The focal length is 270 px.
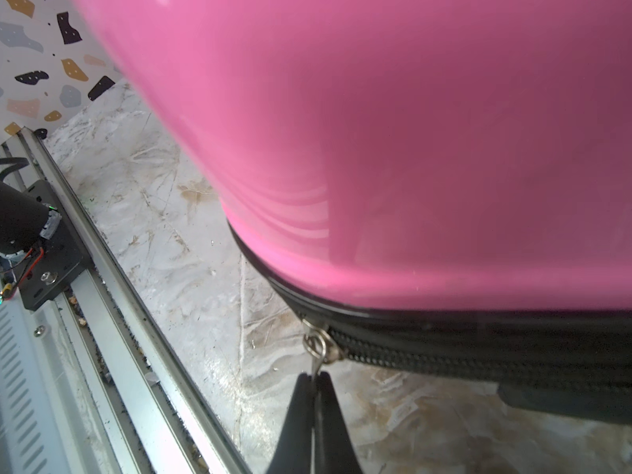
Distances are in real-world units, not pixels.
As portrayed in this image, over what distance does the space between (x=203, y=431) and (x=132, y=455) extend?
56 millimetres

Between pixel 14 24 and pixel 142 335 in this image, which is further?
pixel 14 24

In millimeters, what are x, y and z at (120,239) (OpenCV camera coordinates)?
(-219, 3, 295)

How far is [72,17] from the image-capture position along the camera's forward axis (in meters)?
0.471

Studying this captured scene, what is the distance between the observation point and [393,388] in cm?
17.1

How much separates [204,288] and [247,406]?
101mm

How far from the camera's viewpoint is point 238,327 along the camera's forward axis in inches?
8.47

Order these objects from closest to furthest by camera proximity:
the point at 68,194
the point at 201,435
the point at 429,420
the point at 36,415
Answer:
1. the point at 429,420
2. the point at 201,435
3. the point at 36,415
4. the point at 68,194

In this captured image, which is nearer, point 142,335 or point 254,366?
point 254,366

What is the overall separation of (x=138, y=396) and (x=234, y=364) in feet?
0.274

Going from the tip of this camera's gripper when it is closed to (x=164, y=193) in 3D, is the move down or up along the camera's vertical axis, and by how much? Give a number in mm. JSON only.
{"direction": "up", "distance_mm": 98}

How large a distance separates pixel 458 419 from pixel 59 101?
757 millimetres

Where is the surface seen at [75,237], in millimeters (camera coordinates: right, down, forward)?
(-276, 0, 301)

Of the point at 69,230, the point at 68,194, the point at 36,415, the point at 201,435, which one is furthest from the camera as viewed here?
the point at 68,194

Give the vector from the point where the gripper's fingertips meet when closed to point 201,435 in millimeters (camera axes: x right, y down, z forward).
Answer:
(-80, 79, 90)

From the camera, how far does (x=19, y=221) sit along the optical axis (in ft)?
0.938

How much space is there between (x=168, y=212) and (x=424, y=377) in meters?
0.287

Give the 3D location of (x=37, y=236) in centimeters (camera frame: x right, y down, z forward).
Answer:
(-31.9, -0.1, 30.1)

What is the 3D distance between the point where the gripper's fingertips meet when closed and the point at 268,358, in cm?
11.4

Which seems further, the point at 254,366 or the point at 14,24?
the point at 14,24

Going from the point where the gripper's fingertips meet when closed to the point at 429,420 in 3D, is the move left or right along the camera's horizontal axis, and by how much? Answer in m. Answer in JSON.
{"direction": "right", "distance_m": 0.068}

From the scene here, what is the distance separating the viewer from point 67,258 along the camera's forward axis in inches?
11.27

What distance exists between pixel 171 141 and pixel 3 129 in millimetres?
391

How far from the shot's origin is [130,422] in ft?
0.680

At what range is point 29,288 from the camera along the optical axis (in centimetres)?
28.0

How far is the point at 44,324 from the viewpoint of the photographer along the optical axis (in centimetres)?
26.0

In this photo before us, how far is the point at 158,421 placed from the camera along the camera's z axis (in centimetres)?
19.7
